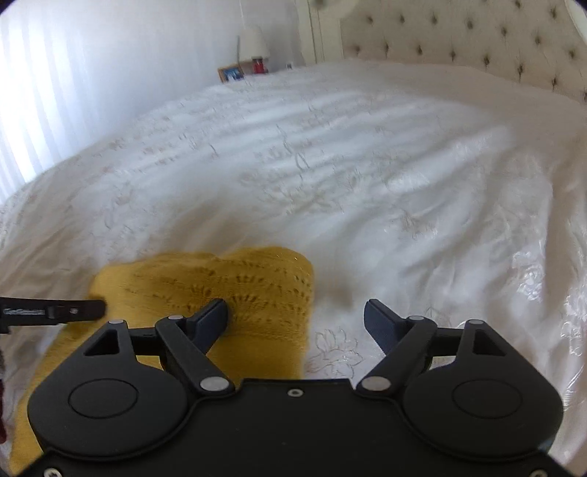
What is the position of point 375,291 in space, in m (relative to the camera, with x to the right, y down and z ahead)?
(0.057, 0.038, 0.188)

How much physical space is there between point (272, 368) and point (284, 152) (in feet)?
1.088

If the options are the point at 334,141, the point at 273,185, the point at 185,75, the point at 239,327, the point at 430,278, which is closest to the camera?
the point at 239,327

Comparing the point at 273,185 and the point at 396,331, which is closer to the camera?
the point at 396,331

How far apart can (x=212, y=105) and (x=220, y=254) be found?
0.624 metres

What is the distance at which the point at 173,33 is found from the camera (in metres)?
1.176

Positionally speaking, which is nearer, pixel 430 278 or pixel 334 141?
pixel 430 278

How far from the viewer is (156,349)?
0.081 metres

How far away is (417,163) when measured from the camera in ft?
1.066

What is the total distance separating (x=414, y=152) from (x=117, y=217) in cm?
43.0

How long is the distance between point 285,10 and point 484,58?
1.183m

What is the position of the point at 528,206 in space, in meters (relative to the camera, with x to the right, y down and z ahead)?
(0.266, -0.038, 0.228)

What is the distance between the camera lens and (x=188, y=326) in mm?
95

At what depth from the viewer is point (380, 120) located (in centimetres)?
43.6

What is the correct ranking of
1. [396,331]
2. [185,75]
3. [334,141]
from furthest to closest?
[185,75] → [334,141] → [396,331]

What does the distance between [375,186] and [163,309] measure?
24.6 cm

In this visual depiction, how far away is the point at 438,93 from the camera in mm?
527

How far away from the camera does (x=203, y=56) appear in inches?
54.92

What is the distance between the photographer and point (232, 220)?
282mm

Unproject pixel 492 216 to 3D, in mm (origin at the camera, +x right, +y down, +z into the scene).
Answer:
(200, -23, 227)

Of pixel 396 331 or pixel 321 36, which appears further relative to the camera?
pixel 321 36

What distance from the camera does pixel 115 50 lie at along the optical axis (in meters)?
0.977

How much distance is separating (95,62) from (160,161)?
1.254 m
